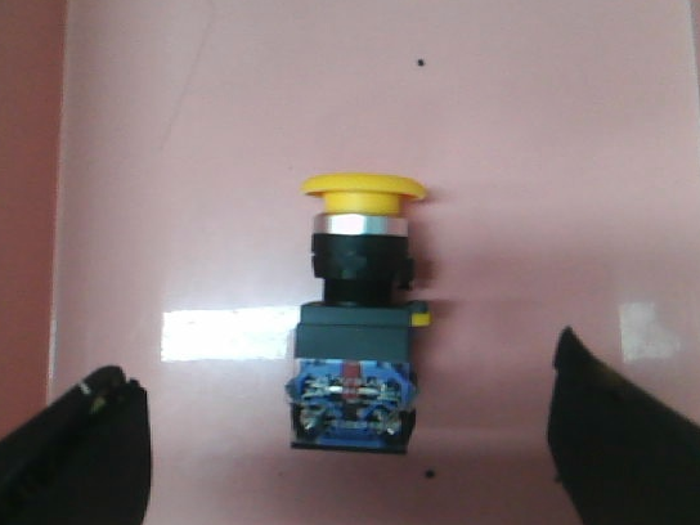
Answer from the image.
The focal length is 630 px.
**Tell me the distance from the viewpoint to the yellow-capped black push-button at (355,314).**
about 18.1 cm

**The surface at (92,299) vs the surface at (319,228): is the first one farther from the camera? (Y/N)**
Y

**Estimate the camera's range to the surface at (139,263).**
about 21.8 cm

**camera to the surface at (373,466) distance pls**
about 20.6 cm

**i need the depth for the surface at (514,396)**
about 20.4 cm

